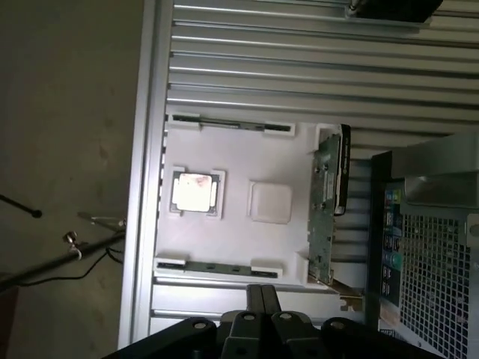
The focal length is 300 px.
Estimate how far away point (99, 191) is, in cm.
121.9
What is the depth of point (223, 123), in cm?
34.0
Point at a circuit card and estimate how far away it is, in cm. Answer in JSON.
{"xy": [326, 202], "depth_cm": 29.4}
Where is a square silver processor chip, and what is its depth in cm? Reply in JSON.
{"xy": [195, 193], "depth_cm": 33.8}
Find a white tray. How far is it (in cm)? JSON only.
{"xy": [231, 239], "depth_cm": 35.0}
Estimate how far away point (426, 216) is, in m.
0.266
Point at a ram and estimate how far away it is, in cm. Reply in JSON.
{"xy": [216, 268], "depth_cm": 33.7}
